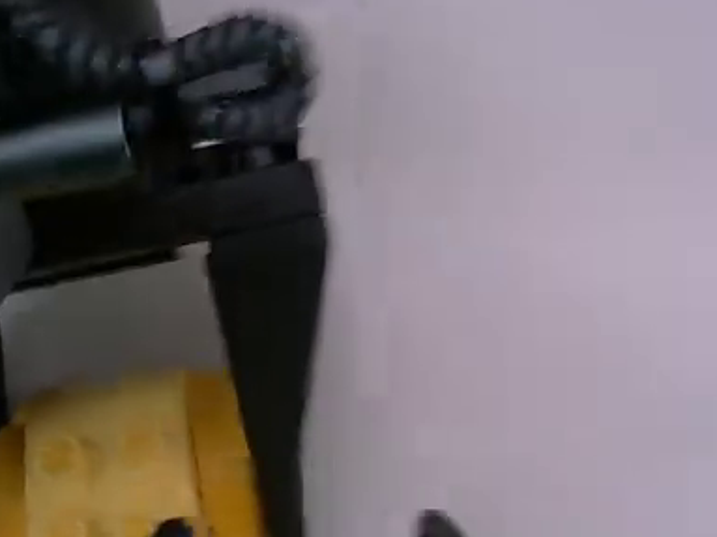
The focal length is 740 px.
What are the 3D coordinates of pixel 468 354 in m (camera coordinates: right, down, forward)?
(0.029, 0.023, 0.200)

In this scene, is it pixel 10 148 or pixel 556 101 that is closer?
pixel 10 148

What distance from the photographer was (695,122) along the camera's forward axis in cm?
25.5

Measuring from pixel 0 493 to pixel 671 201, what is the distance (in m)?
0.20

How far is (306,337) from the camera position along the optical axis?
5.03 inches

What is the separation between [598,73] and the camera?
26.4cm

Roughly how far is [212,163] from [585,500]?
122 millimetres

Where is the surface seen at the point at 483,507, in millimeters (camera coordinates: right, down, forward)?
(30, 58, 178)

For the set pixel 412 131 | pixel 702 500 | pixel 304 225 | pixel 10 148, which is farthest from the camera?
pixel 412 131

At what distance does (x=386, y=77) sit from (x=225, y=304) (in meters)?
0.15

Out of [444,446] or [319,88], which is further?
[319,88]

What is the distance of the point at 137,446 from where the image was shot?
0.14 m

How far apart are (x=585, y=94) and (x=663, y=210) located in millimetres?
51

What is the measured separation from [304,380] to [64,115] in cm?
6.2

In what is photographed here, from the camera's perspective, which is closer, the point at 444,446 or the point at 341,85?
the point at 444,446

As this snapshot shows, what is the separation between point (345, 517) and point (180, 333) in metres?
0.07

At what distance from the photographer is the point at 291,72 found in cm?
11.9

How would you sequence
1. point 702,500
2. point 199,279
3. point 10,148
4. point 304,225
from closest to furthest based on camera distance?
point 10,148 < point 304,225 < point 702,500 < point 199,279

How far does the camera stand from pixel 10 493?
0.453 ft

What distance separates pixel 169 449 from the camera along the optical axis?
0.456ft

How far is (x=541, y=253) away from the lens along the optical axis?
220 mm

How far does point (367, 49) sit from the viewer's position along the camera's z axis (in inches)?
10.33

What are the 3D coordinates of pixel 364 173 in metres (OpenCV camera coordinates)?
(0.001, -0.030, 0.231)
